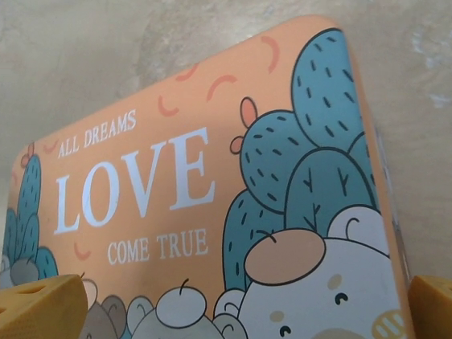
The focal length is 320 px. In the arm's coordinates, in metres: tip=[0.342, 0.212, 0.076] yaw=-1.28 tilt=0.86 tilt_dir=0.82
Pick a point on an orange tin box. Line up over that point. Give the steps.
Orange tin box: pixel (217, 208)
Where the gripper would land: (244, 290)
Offset right in the image ≈ 0.000 m
Offset up in the image ≈ 0.023 m
Image right, in the arm's axes = (cos(yaw), sin(yaw)) = (cos(-1.28), sin(-1.28)) = (0.287, -0.958)
Image up, in the arm's axes = (-sin(yaw), cos(yaw)) = (0.958, 0.287)
Move = offset right × image right + offset up × image up = 0.000 × (0.287, -0.958) + 0.023 × (0.958, 0.287) = (0.022, 0.007) m
Goal = tip + move = (0.342, 0.212) + (0.022, 0.007) = (0.364, 0.219) m
Length of the move = √(0.022² + 0.007²) = 0.023 m
Lined up to begin with (within 0.02 m)? 0.023 ≥ 0.02, so no
